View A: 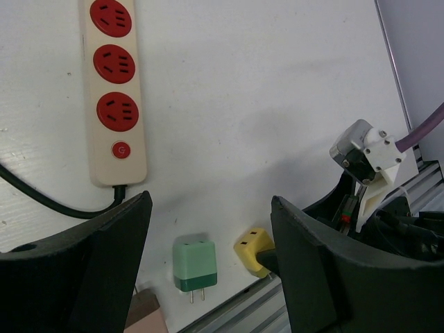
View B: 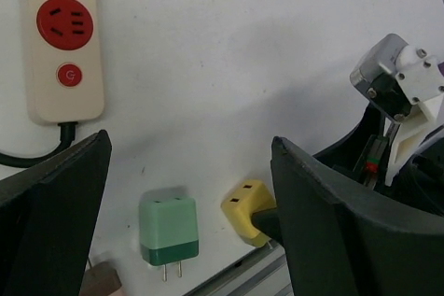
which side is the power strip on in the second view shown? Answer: left
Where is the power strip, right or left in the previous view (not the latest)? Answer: left
